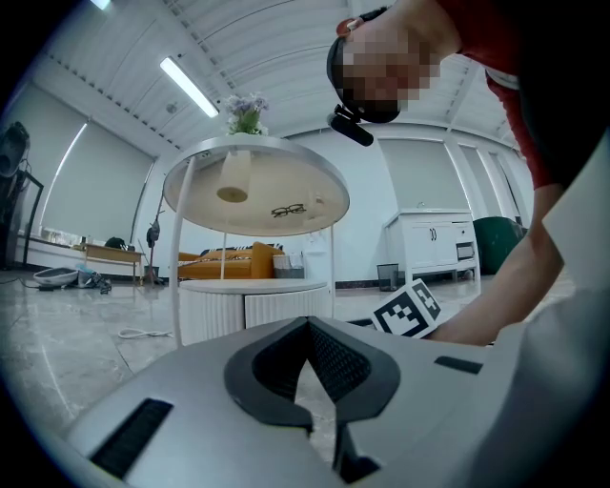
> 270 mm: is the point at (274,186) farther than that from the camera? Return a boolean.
true
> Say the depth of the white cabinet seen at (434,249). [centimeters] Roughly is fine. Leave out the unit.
114
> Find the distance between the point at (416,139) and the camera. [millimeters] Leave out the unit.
1935
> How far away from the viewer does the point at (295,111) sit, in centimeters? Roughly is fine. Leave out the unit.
200
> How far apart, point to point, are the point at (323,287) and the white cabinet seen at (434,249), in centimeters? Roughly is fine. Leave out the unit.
147
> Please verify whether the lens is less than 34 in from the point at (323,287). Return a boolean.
true
